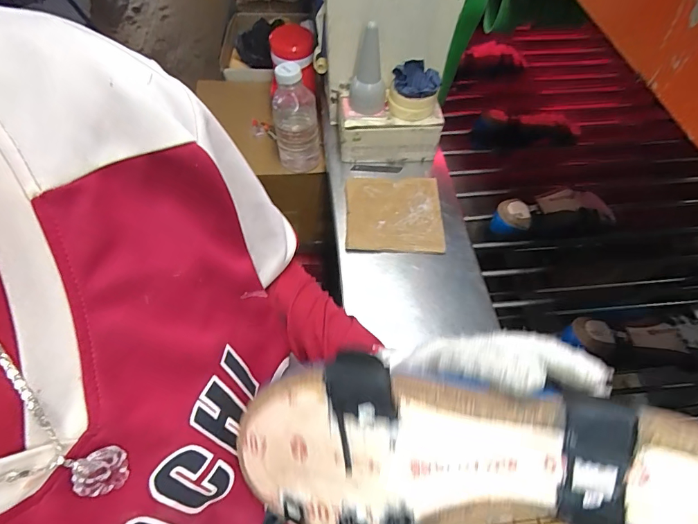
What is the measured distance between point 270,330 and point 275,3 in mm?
1166

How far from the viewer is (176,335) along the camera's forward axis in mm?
213

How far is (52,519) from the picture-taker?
159 mm

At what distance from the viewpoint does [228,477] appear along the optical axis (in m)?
0.231

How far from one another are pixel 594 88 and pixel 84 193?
1.226m

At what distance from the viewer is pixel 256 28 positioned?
42.83 inches

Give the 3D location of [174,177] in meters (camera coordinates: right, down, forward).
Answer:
(-0.093, -0.045, 0.211)

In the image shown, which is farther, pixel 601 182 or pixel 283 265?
pixel 601 182

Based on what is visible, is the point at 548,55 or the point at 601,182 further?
the point at 548,55

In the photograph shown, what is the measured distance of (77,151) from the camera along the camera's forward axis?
6.82 inches

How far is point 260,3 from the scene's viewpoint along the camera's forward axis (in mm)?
1180

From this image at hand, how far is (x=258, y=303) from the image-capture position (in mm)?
297

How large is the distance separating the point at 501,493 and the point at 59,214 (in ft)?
0.748

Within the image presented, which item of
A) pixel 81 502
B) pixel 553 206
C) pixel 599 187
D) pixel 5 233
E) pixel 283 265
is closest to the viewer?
pixel 5 233

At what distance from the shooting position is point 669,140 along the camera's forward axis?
3.028 ft

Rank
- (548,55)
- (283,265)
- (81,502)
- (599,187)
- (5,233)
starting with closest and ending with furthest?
(5,233) → (81,502) → (283,265) → (599,187) → (548,55)

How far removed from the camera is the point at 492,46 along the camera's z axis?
1.052 m

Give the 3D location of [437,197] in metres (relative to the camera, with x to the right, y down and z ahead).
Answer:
(0.169, -0.122, 0.760)

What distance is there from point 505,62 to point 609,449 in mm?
1088

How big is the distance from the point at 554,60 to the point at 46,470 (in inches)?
50.91

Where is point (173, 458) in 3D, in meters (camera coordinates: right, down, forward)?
(-0.090, 0.101, 0.205)

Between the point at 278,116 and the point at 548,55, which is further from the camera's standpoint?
the point at 548,55

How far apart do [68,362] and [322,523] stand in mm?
138
